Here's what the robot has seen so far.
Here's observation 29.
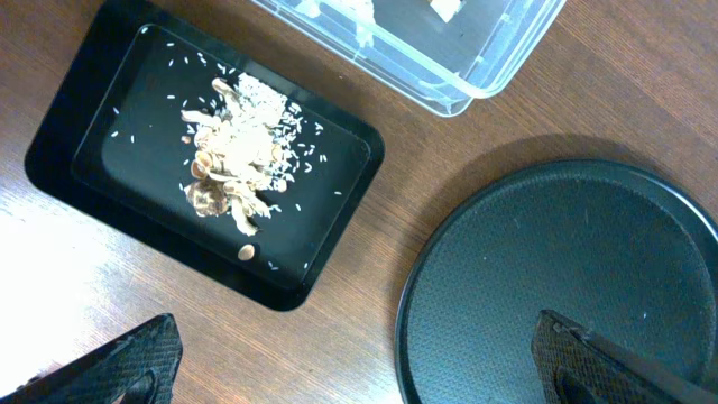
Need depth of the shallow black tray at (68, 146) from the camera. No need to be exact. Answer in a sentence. In this image, the depth of the shallow black tray at (68, 146) is roughly 34 centimetres.
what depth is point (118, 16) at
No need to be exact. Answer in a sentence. Point (118, 16) appears at a camera distance of 33 centimetres.
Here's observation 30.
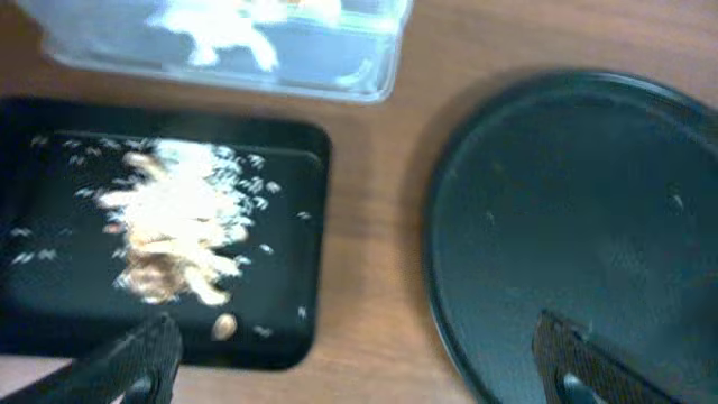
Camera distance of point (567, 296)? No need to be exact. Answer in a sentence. The distance between the lens and point (567, 296) is 31 centimetres.
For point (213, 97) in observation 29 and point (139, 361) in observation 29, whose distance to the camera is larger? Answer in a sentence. Depth comparison of point (213, 97) in observation 29 and point (139, 361) in observation 29: the farther is point (213, 97) in observation 29.
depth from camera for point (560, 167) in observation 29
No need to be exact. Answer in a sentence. The estimated depth of point (560, 167) in observation 29 from the camera is 37 centimetres.
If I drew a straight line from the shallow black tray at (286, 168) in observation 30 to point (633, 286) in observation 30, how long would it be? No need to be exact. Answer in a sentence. The Euclidean distance from the shallow black tray at (286, 168) in observation 30 to point (633, 286) in observation 30 measures 32 centimetres.
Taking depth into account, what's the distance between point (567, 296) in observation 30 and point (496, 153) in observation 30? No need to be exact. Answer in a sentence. distance from point (567, 296) in observation 30 to point (496, 153) in observation 30 is roughly 14 centimetres
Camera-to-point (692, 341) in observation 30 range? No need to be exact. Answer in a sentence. Point (692, 341) in observation 30 is at a depth of 31 centimetres.
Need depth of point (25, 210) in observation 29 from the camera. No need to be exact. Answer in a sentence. By my estimate, point (25, 210) in observation 29 is 35 centimetres from the camera.
